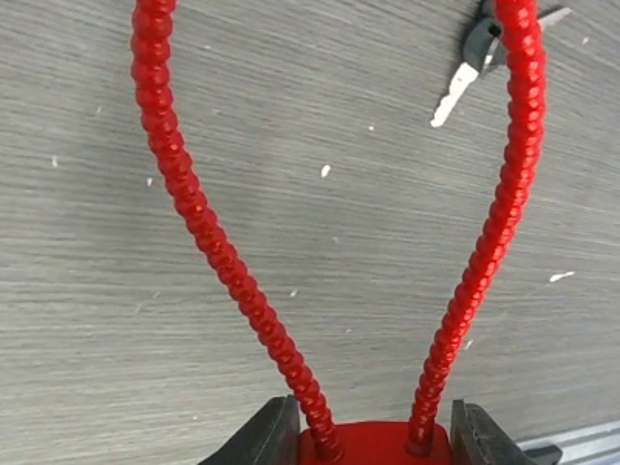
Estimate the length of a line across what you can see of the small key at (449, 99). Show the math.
True size ≈ 3.3 cm
Endpoints: (432, 126), (471, 67)
Size in the image = √((471 − 432)² + (126 − 67)²) = 71 px
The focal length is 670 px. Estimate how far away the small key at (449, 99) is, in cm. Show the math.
Depth = focal length × true size ÷ size in the image = 670 × 3.3 ÷ 71 = 31.1 cm
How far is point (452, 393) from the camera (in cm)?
46.8
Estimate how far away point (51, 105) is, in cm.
21.9
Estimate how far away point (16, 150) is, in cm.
21.9
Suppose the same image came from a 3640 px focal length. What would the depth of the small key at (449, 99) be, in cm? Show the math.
Depth = focal length × true size ÷ size in the image = 3640 × 3.3 ÷ 71 = 169.2 cm
